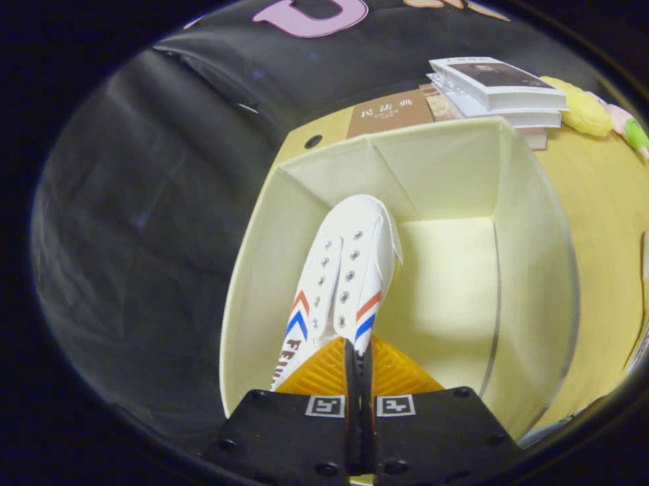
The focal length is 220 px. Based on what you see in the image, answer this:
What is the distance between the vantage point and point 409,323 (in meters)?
0.233

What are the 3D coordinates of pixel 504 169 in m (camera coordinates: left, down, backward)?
(-0.136, -0.069, -0.121)

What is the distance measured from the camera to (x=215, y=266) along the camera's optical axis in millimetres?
659

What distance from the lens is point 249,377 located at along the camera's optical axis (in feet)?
0.522

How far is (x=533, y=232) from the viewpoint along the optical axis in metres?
0.090

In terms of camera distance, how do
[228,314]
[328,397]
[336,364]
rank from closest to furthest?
[328,397] → [336,364] → [228,314]

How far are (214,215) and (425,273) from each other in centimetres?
66.0

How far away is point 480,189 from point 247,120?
2.786 ft

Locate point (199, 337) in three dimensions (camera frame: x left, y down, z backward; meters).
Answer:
(0.407, 0.328, -0.557)

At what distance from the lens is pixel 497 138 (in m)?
0.102

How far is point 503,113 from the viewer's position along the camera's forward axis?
178 mm

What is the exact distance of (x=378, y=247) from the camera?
138 millimetres

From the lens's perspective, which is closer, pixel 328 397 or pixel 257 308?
pixel 328 397

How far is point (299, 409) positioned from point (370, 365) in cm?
5.1

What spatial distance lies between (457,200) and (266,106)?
2.721ft

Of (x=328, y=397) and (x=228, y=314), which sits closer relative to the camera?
(x=328, y=397)

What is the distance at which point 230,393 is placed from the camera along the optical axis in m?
0.138

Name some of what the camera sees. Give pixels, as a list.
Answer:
- yellow toy [588, 111]
- yellow table [599, 203]
